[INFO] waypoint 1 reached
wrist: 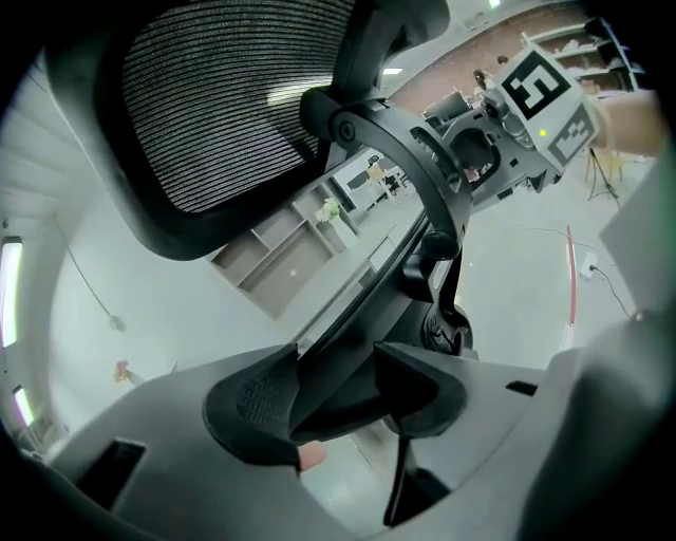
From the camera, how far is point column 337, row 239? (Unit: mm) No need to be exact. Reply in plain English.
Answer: That's 1087 mm.
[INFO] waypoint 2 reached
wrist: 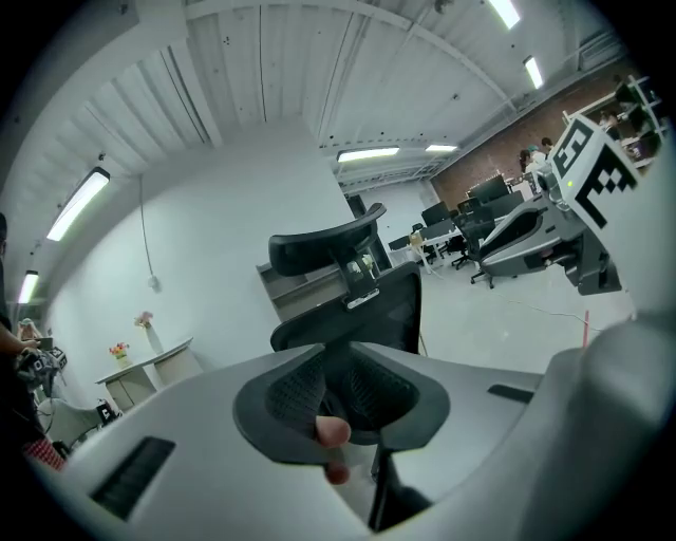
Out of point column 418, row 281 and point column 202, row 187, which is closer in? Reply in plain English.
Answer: I'd say point column 418, row 281.
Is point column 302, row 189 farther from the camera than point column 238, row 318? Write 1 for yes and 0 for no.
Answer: 1
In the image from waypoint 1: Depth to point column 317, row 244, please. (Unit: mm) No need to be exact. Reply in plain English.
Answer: About 1146 mm from the camera.
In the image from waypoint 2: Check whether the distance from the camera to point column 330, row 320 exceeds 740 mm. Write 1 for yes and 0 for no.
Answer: 0
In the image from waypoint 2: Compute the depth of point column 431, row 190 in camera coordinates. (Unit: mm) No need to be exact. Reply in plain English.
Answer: I'd estimate 5034 mm.
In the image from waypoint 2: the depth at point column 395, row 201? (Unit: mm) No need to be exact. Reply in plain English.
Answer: The camera is 4595 mm from point column 395, row 201.
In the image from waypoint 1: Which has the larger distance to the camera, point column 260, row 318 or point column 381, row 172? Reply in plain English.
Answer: Point column 381, row 172, I'd say.
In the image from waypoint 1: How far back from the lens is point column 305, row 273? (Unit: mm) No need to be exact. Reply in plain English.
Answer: Estimated at 1147 mm.
